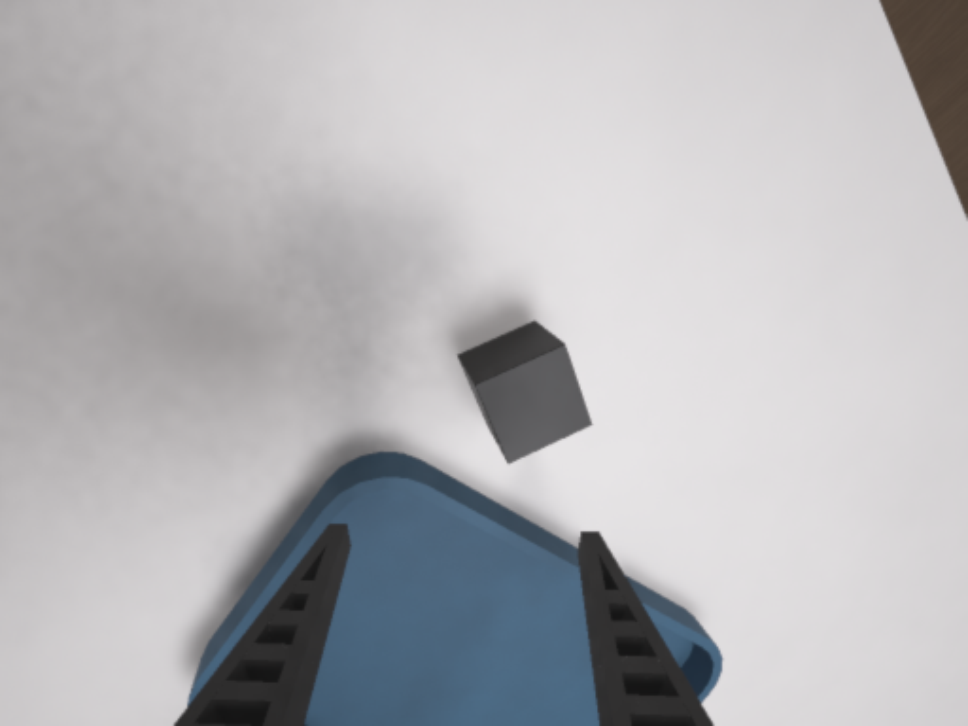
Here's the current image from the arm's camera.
Is the gripper to the left of the cube seen at (526, 390) in the image? (Y/N)
Answer: Y.
Determine which is closer to the fingertips between the tray seen at (449, 609) and the spot at (906, 628). Tell me briefly.
Answer: closer: the tray seen at (449, 609)
State whether the spot at (736, 341) appears left or right of the gripper. Tell me briefly.
Answer: Looks like right.
Euclidean distance, fingertips → the spot at (343, 328)? No need to be exact. Answer in a sentence.
Answer: That's about 84 mm.
remaining gripper advance to the cube seen at (526, 390)? No need to be exact. Tell me briefly.
Answer: Close to 46 mm.
